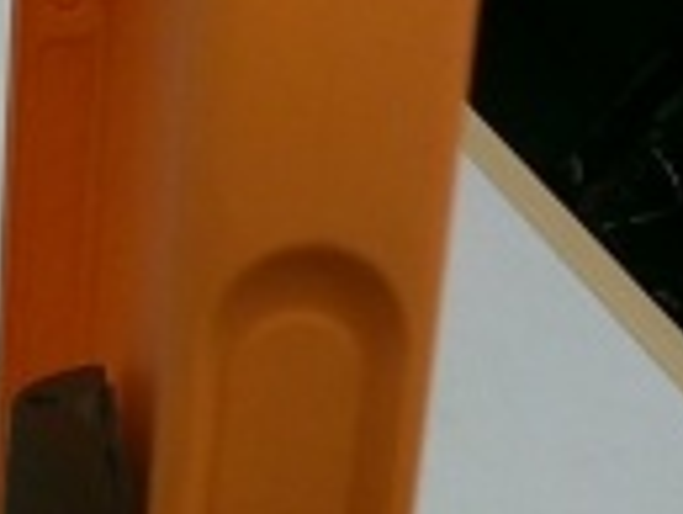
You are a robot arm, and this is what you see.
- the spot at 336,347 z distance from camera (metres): 0.057
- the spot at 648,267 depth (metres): 2.152
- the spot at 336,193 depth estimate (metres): 0.055
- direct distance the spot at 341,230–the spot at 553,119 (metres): 1.661
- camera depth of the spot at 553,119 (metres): 1.686
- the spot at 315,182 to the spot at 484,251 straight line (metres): 0.414
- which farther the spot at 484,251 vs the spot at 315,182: spot at 484,251
